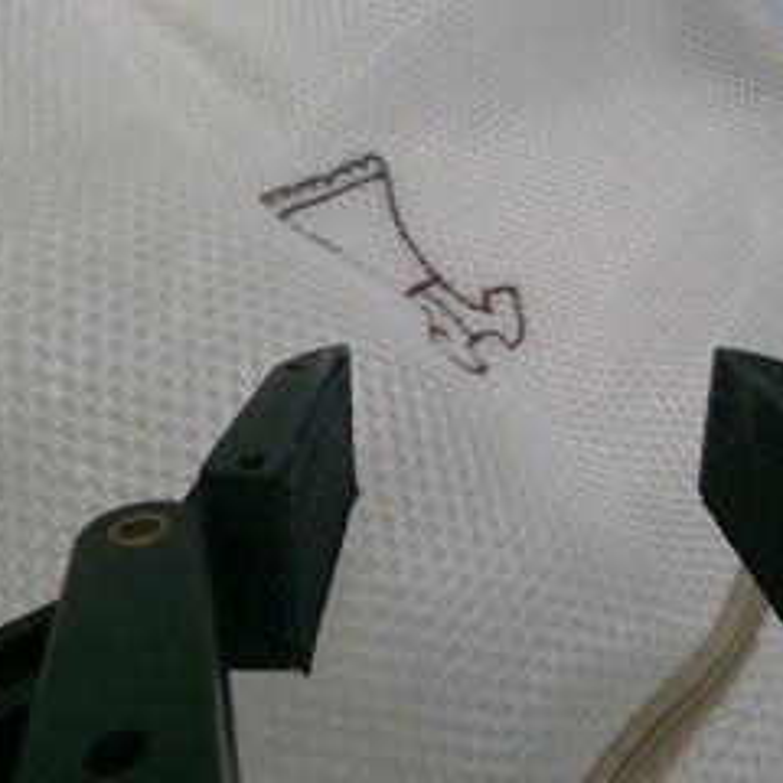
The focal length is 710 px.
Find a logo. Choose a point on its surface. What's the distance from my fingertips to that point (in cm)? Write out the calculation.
Where the fingertips would meet: pixel (523, 404), depth ≈ 11.2 cm
Logo: pixel (399, 259), depth ≈ 19.9 cm
Forward = object depth - fingertip depth = 19.9 - 11.2 = 8.7 cm
Right of the fingertips ≈ -2.7 cm
Down from the fingertips ≈ -3.9 cm
Straight-line distance = sqrt(forward^2 + right^2 + down^2) = sqrt(8.7^2 + (-2.7)^2 + (-3.9)^2) = 9.9 cm
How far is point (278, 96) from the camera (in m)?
0.206
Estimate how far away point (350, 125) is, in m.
0.209
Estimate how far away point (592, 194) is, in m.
0.231
